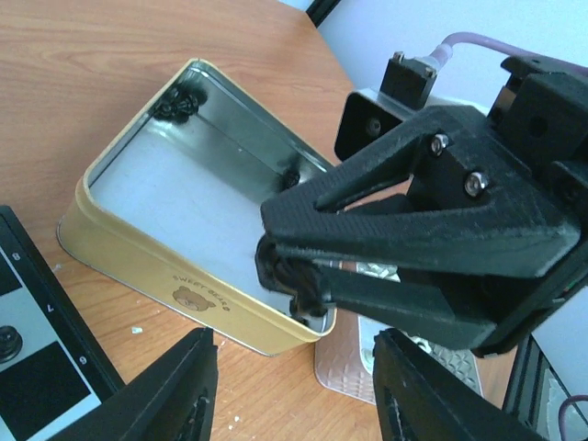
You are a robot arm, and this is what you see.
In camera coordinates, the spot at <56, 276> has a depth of 0.205 metres.
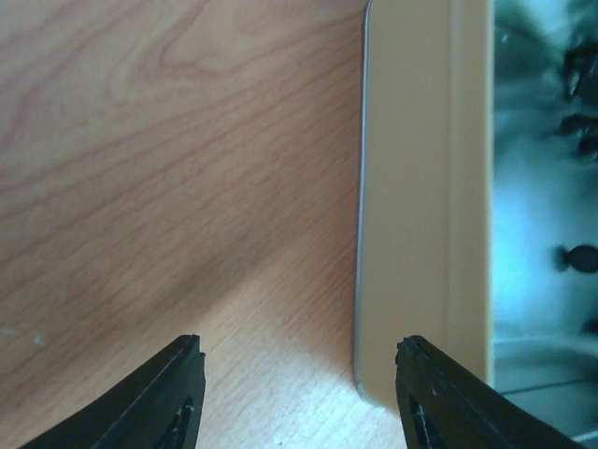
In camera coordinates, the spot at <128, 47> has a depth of 0.113 metres.
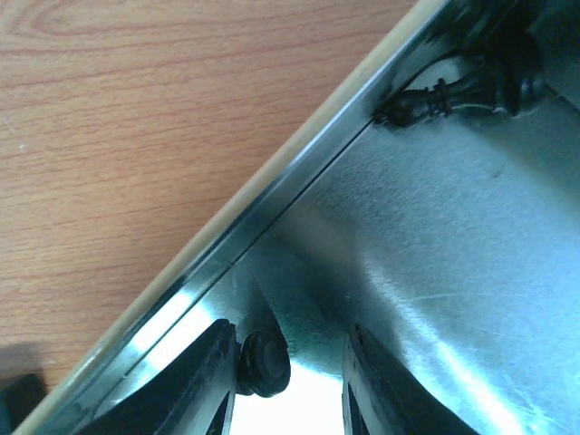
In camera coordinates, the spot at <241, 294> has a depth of 0.112 metres.
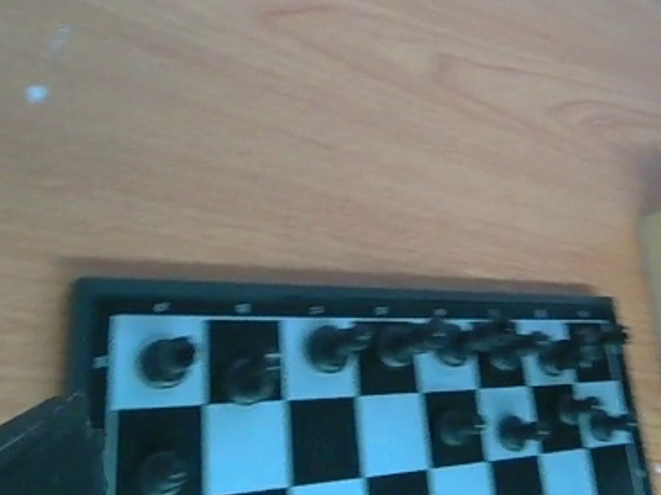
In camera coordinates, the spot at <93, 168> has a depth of 0.294 metres.
